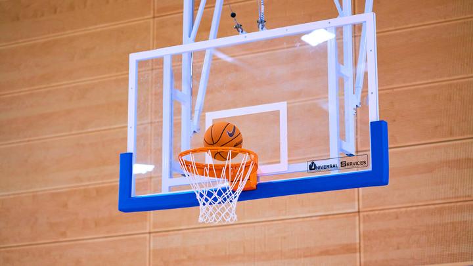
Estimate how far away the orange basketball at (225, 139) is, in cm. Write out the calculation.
Opposite edges: (222, 121), (222, 161)
Real size ≈ 24.6 cm
Size in the image = 161 − 121 = 40 px
Focal length ≈ 770 px
Depth = focal length × real size / size in the image = 770 × 24.6 / 40 = 473.6 cm
